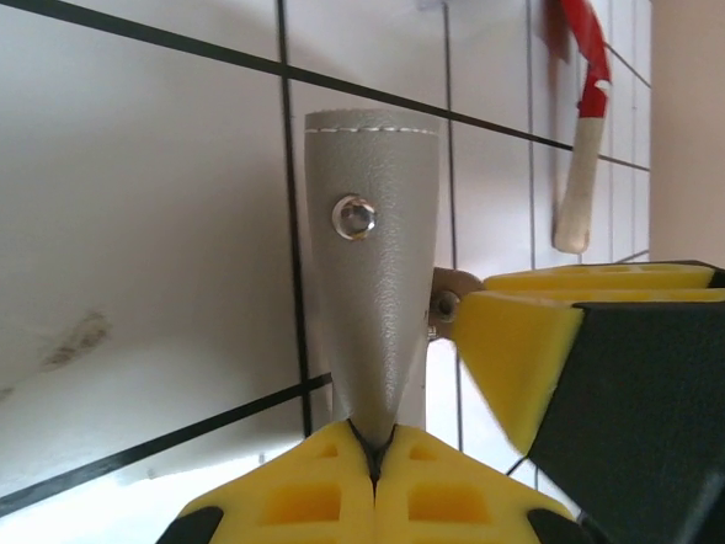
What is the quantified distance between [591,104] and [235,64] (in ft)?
0.85

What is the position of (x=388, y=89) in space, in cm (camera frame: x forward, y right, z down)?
(18.9, 1.0, -7.1)

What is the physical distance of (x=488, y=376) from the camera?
0.12 metres

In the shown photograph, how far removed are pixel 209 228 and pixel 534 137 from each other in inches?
9.50

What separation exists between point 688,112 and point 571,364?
26.59 inches

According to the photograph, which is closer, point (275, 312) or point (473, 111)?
point (275, 312)

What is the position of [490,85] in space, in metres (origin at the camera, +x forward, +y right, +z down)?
(0.256, 0.068, -0.098)

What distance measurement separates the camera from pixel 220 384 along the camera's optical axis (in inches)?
5.29

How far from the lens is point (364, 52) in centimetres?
17.7

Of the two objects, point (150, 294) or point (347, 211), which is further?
point (150, 294)

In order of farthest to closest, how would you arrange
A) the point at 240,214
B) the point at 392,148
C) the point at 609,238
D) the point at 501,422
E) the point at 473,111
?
1. the point at 609,238
2. the point at 473,111
3. the point at 240,214
4. the point at 501,422
5. the point at 392,148

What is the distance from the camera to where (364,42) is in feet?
0.58

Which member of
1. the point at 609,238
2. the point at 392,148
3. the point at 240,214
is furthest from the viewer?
the point at 609,238

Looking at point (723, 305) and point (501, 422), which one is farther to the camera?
point (501, 422)

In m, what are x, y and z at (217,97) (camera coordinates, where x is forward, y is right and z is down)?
(0.131, -0.039, -0.047)

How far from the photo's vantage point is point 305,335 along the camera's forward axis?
0.520ft

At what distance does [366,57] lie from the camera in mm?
178

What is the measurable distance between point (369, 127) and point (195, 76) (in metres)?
0.08

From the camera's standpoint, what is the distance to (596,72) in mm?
311

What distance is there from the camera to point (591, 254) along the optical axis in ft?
1.34

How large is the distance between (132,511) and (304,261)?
8.2 cm

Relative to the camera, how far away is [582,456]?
0.316ft

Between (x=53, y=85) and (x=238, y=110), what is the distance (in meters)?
0.05
